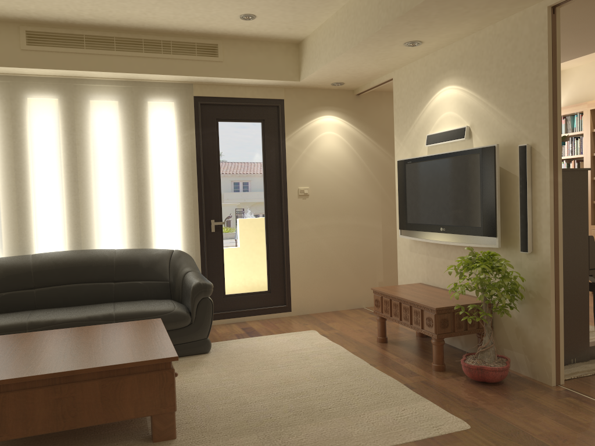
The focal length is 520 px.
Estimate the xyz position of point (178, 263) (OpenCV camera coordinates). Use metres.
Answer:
(-1.17, 0.40, 5.09)

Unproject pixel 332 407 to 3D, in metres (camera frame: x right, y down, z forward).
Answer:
(0.22, 1.18, 3.29)

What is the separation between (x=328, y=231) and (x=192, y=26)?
2.65 m

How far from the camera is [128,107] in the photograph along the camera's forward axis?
5217mm

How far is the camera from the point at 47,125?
4970mm

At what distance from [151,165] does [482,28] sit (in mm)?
3345

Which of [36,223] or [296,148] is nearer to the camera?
[36,223]

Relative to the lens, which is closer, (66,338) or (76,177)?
(66,338)

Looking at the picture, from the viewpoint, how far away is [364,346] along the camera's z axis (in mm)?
4613

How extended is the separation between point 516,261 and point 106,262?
356 cm

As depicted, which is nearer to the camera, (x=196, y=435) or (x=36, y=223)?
(x=196, y=435)

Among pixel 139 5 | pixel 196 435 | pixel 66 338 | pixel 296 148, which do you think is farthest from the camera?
pixel 296 148

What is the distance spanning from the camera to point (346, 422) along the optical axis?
306 centimetres

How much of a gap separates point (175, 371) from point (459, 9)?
341 centimetres

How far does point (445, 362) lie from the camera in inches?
161

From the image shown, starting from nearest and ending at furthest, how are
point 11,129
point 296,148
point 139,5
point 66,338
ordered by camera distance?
point 66,338, point 139,5, point 11,129, point 296,148

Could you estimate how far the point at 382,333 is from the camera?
470 cm

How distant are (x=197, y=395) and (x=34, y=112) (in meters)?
3.20

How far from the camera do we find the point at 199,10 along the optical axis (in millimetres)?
4471

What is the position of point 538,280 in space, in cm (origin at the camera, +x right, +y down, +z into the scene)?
(167, 40, 358)

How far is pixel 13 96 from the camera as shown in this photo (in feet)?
16.0

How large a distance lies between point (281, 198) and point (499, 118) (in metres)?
2.66

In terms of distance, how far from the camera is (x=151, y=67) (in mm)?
5015
